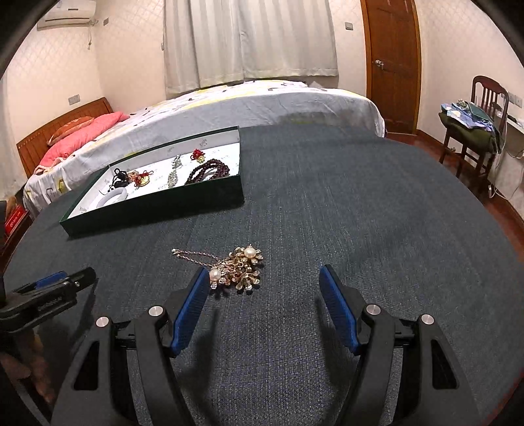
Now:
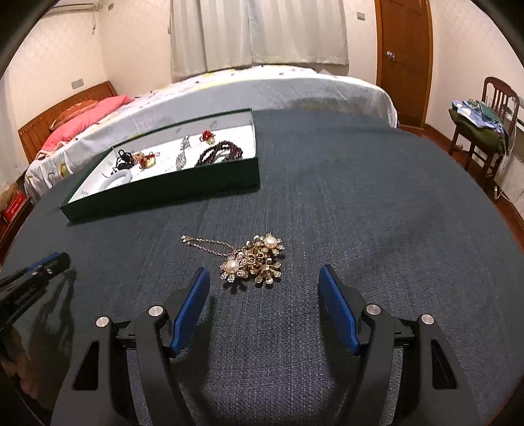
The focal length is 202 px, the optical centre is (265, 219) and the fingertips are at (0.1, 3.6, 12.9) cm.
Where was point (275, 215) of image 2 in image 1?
[257, 228]
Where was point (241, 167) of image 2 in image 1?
[227, 184]
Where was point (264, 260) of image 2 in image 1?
[244, 268]
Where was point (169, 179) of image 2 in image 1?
[161, 196]
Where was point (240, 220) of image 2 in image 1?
[225, 234]
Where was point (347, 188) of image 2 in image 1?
[328, 200]
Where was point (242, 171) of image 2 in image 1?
[227, 188]
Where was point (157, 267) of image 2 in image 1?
[150, 278]
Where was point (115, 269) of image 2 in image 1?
[112, 280]
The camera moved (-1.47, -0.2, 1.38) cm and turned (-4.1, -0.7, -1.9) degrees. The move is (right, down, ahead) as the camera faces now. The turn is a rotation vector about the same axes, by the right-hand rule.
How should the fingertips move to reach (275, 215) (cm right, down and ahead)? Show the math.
In image 1: (257, 228)
Lens distortion: small
Without the rotation = (257, 228) rotated by (4.1, 0.7, 1.9) degrees = (259, 213)
Parallax in x = 259 - 275 = -16 px
Pixels from centre = 259 - 265 = -6 px
Depth = (focal length × move right - pixels from centre × move ahead) / parallax = (202 × (-1.47) - (-6) × 1.38) / (-16) = (-296.94 - (-8.28)) / (-16) = -288.66 / (-16) = 18.0 cm
Right of the camera = (x - centre x) × depth / focal length = (275 - 265) × 18.0 / 202 = 0.9 cm
Down from the camera = (y - centre y) × depth / focal length = (215 - 219) × 18.0 / 202 = -0.4 cm
Offset = (right, down, depth) - fingertips = (0.9, -0.4, 18.0) - (0.1, 3.6, 12.9) = (0.8, -4.0, 5.1) cm
Would the fingertips close on that exact spot? no
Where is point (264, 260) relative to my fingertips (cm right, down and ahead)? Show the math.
In image 1: (244, 268)
Lens distortion: small
Without the rotation = (244, 268) rotated by (4.1, 0.7, 1.9) degrees = (245, 252)
Parallax in x = 245 - 264 = -19 px
Pixels from centre = 245 - 265 = -20 px
Depth = (focal length × move right - pixels from centre × move ahead) / parallax = (202 × (-1.47) - (-20) × 1.38) / (-19) = (-296.94 - (-27.6)) / (-19) = -269.34 / (-19) = 14.2 cm
Right of the camera = (x - centre x) × depth / focal length = (264 - 265) × 14.2 / 202 = -0.1 cm
Down from the camera = (y - centre y) × depth / focal length = (260 - 219) × 14.2 / 202 = 2.9 cm
Offset = (right, down, depth) - fingertips = (-0.1, 2.9, 14.2) - (0.1, 3.6, 12.9) = (-0.2, -0.7, 1.3) cm
Would the fingertips close on that exact spot? maybe
